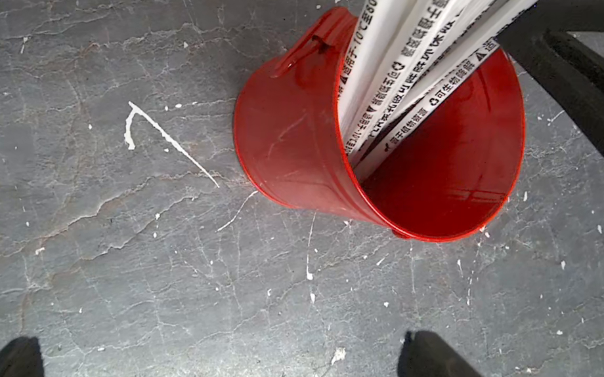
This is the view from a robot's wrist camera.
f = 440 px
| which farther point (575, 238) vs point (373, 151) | point (575, 238) |
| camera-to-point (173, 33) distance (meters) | 0.24 |
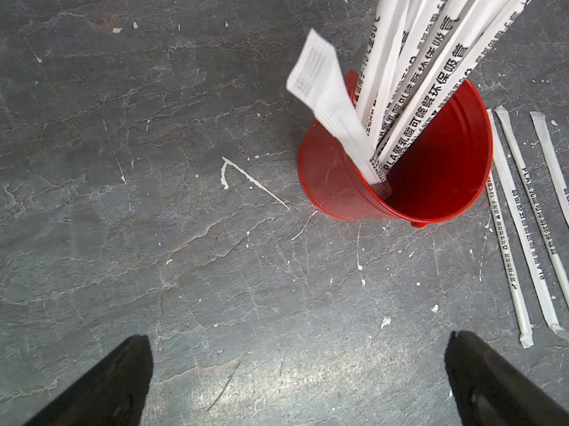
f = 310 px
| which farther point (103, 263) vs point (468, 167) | point (103, 263) |
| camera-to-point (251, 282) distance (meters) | 0.26 |
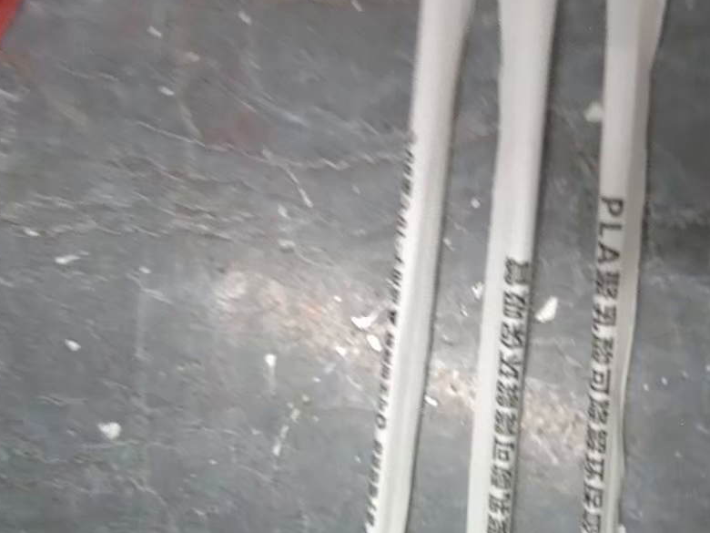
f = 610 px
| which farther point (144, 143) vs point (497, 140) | point (144, 143) |
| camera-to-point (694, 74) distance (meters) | 0.11 |
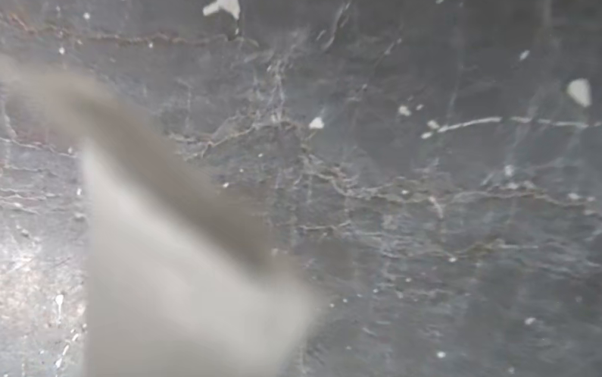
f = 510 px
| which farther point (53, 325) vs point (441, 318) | point (441, 318) |
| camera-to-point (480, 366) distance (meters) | 0.22 |
